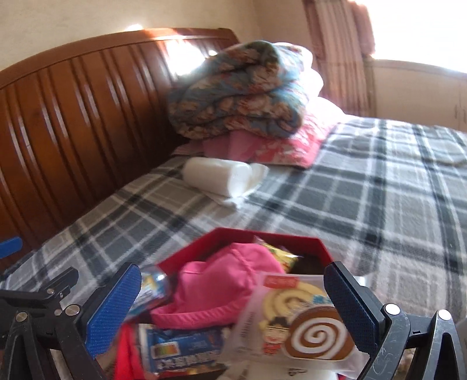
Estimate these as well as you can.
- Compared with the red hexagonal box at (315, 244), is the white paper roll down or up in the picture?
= up
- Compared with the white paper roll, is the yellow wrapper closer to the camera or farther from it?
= closer
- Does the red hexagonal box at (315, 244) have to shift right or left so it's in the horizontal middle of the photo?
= left
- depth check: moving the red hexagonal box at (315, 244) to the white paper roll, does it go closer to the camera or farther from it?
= farther
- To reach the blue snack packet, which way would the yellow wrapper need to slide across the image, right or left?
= left
